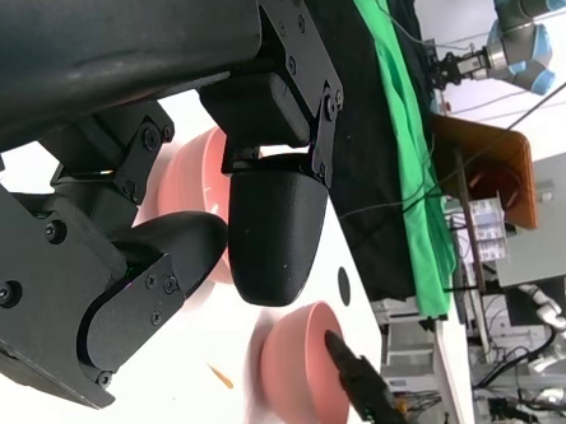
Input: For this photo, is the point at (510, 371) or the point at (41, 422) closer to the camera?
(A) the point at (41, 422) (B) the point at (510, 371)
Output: A
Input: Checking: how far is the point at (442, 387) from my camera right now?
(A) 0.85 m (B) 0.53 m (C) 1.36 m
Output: C
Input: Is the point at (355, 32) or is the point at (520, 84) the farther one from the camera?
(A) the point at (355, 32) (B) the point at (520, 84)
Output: B
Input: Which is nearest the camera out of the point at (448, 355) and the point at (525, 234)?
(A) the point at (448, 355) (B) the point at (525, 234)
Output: A
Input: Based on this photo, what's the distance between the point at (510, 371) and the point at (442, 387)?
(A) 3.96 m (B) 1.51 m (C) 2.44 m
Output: B
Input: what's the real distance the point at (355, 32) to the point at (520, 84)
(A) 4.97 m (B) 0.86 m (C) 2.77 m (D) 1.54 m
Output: B
